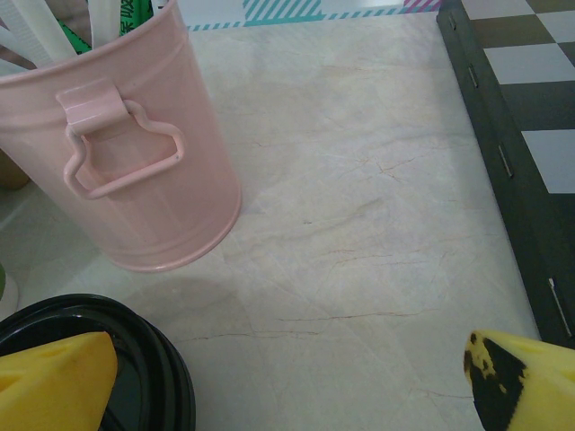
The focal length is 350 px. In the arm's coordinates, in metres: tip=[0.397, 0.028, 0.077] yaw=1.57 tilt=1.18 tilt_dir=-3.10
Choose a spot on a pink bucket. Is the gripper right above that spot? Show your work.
Pink bucket: pixel (110, 127)
Spot straight below the gripper: (306, 408)
Offset right in the picture ≈ -0.060 m
Offset up in the picture ≈ 0.072 m
Picture right, in the arm's axes = (cos(yaw), sin(yaw)) = (cos(1.57), sin(1.57)) = (0.001, 1.000)
Picture up, in the arm's axes = (-sin(yaw), cos(yaw)) = (-1.000, 0.001)
Move = offset right × picture right + offset up × picture up = -0.060 × (0.001, 1.000) + 0.072 × (-1.000, 0.001) = (-0.072, -0.060) m
New position = tip + move = (0.397, 0.028) + (-0.072, -0.060) = (0.325, -0.032) m
Distance to move = √((-0.072)² + (-0.060)²) = 0.094 m
Lined up (within 0.02 m)? 0.094 ≥ 0.02, so no
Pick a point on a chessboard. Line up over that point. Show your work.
Chessboard: pixel (509, 47)
Spot straight below the gripper: (306, 408)
Offset right in the picture ≈ 0.135 m
Offset up in the picture ≈ 0.182 m
Picture right, in the arm's axes = (cos(yaw), sin(yaw)) = (cos(1.57), sin(1.57)) = (0.001, 1.000)
Picture up, in the arm's axes = (-sin(yaw), cos(yaw)) = (-1.000, 0.001)
Move = offset right × picture right + offset up × picture up = 0.135 × (0.001, 1.000) + 0.182 × (-1.000, 0.001) = (-0.182, 0.135) m
New position = tip + move = (0.397, 0.028) + (-0.182, 0.135) = (0.215, 0.163) m
Distance to move = √((-0.182)² + 0.135²) = 0.227 m
Lined up before the move (within 0.02 m)? 0.227 ≥ 0.02, so no
